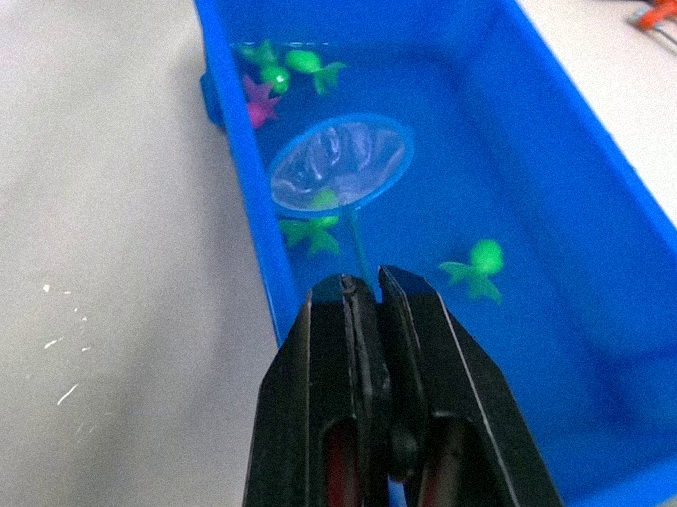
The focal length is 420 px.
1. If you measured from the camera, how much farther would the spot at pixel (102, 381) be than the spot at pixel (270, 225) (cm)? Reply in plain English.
Around 4.1 cm deeper.
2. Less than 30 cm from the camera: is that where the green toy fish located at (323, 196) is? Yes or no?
Yes.
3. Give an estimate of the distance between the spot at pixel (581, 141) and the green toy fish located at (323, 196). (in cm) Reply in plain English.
I get 14.4 cm.
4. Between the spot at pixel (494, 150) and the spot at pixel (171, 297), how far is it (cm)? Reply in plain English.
roughly 21.8 cm
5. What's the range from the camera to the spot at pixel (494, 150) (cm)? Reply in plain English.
The depth is 27.2 cm.
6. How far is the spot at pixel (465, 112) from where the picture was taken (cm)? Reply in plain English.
The camera is 28.6 cm from the spot at pixel (465, 112).
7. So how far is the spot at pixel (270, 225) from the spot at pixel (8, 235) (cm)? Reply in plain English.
Just about 15.2 cm.
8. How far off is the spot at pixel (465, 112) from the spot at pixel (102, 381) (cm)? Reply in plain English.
Around 26.9 cm, point to point.
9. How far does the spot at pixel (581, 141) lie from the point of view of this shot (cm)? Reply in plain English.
Close to 22.1 cm.
